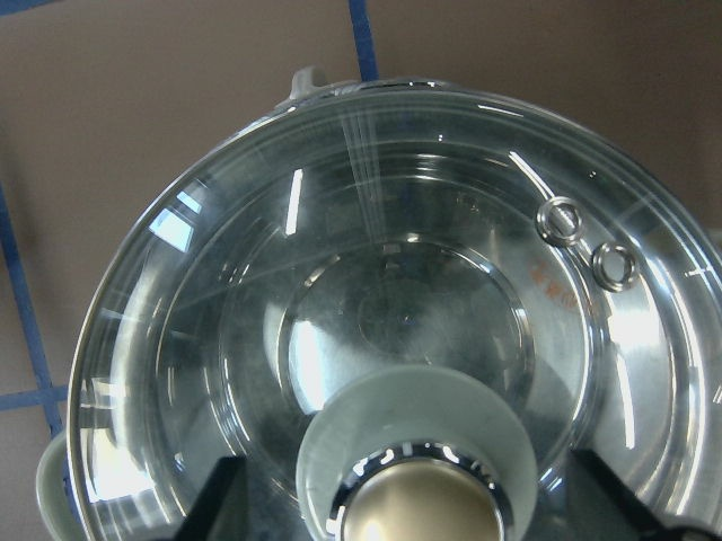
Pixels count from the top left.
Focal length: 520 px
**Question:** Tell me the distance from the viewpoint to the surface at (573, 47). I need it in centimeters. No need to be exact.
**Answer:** 29 cm

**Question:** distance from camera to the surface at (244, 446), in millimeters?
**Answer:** 251 mm

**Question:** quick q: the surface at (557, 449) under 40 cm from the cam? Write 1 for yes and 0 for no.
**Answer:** 1

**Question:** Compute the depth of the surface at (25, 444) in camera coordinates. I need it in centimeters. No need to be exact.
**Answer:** 34 cm

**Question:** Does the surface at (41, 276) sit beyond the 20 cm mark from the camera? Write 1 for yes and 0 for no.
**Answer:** 1

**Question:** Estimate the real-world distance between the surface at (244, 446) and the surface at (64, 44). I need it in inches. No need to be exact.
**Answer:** 10 in

